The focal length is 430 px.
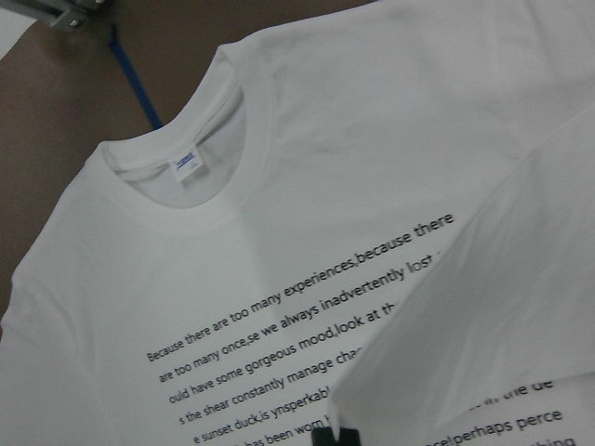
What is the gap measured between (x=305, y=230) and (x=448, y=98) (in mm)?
145

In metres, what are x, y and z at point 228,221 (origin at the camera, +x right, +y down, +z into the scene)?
(-0.061, 0.000, 0.371)

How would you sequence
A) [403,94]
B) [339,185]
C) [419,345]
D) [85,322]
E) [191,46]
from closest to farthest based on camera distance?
[419,345]
[403,94]
[339,185]
[191,46]
[85,322]

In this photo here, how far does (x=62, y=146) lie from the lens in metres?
0.413

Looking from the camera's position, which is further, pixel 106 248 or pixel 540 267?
pixel 106 248

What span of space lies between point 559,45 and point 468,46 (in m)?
0.056

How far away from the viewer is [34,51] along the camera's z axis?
0.405m

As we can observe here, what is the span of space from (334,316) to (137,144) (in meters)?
0.231

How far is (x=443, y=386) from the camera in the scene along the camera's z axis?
0.863 feet

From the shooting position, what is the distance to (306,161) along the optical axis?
342 millimetres

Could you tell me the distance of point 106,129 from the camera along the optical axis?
39.5 cm

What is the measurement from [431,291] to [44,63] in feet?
1.324

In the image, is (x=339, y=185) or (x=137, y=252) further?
(x=137, y=252)

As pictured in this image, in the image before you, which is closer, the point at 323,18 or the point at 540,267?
the point at 540,267

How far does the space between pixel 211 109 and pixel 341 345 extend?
22.4cm

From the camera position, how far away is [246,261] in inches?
14.61

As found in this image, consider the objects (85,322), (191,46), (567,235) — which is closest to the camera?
(567,235)

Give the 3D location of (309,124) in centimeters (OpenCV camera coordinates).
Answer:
(0.8, -7.6, 33.7)

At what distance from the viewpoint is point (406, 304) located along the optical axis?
0.707 ft

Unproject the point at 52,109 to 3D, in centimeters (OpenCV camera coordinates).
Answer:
(-23.5, -10.8, 41.0)

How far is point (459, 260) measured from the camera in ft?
0.840

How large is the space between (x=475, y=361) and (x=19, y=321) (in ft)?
1.511

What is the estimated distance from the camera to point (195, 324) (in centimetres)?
39.7
